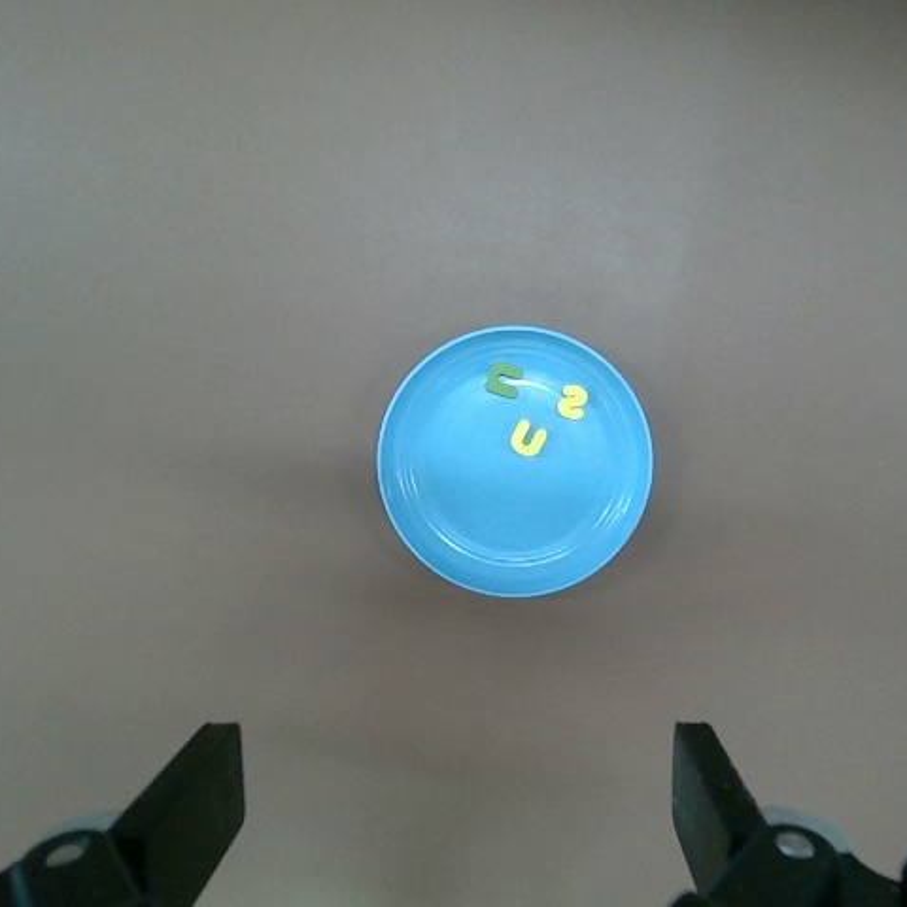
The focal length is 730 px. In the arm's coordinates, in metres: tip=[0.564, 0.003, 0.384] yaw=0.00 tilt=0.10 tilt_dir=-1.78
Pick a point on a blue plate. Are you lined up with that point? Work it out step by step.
Blue plate: pixel (462, 513)
Going straight down, the gripper lands at: (503, 447)
Gap right in the picture ≈ -0.032 m
Gap up in the picture ≈ -0.049 m
Picture right, in the arm's axes = (cos(yaw), sin(yaw)) = (cos(0.00), sin(0.00)) = (1.000, 0.000)
Picture up, in the arm's axes = (-sin(yaw), cos(yaw)) = (0.000, 1.000)
Move = gap right × picture right + gap up × picture up = -0.032 × (1.000, 0.000) + (-0.049) × (0.000, 1.000) = (-0.032, -0.049) m
New position = tip + move = (0.564, 0.003) + (-0.032, -0.049) = (0.532, -0.046) m
Length of the move = √((-0.032)² + (-0.049)²) = 0.059 m
Lined up (within 0.02 m)? 0.059 ≥ 0.02, so no
